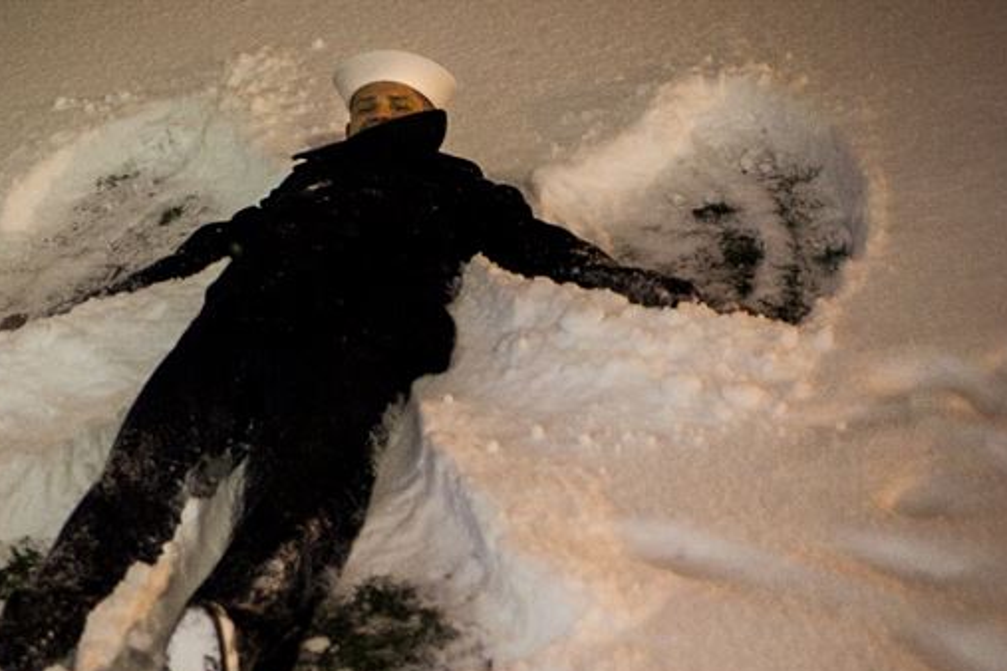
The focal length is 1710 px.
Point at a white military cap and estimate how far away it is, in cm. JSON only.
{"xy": [396, 72], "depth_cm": 395.9}
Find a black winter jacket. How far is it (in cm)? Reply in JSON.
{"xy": [380, 255], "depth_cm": 356.8}
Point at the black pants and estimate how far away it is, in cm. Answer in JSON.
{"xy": [281, 495], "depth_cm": 319.6}
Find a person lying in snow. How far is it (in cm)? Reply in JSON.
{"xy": [275, 403], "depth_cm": 332.5}
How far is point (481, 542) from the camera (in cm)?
326.9
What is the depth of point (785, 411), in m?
3.420
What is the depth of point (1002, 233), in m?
3.843
